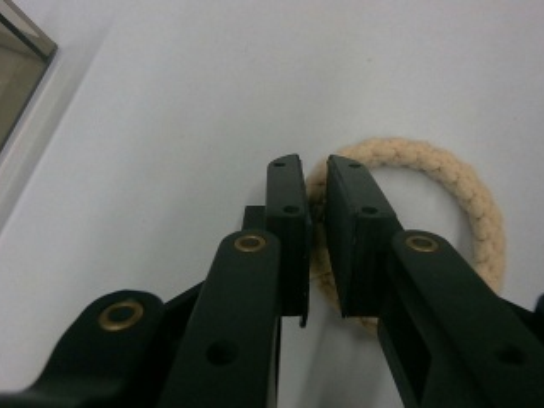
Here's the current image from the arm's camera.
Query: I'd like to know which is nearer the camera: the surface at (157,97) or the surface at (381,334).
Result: The surface at (381,334)
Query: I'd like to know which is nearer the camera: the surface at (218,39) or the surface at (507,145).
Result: The surface at (507,145)
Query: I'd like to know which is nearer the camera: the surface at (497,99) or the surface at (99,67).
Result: The surface at (497,99)
